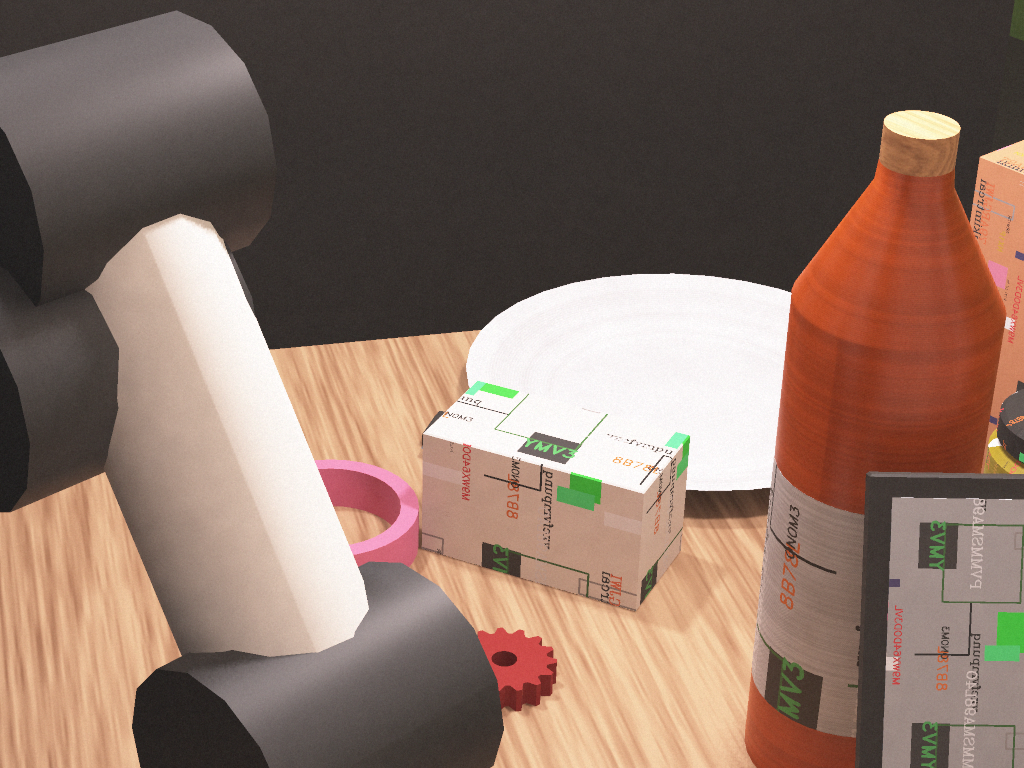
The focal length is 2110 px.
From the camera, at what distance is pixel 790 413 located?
88.1cm

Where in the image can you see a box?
[554,493]

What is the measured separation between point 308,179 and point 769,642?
29.22 inches

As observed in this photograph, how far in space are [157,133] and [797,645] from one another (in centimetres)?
40.8

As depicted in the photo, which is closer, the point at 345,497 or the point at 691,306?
the point at 345,497

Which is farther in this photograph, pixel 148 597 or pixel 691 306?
pixel 691 306

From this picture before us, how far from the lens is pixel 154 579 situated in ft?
2.186

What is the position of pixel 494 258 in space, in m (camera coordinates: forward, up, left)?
(1.646, 0.098, 0.014)

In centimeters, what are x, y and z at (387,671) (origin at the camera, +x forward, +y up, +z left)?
(65.6, -8.9, 3.9)

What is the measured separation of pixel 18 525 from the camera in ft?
3.694

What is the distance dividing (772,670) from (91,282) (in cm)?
41.5

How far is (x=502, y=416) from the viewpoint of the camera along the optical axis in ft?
3.604

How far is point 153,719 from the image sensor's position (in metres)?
0.666

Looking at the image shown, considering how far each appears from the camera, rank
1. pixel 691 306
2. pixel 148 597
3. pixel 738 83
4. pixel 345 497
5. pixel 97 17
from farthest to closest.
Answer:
pixel 738 83 > pixel 97 17 > pixel 691 306 > pixel 345 497 > pixel 148 597

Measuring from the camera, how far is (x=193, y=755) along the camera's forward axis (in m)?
0.655

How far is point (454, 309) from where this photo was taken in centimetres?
165.9

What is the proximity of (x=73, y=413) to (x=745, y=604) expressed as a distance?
0.523m

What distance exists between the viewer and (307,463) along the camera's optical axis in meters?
0.668
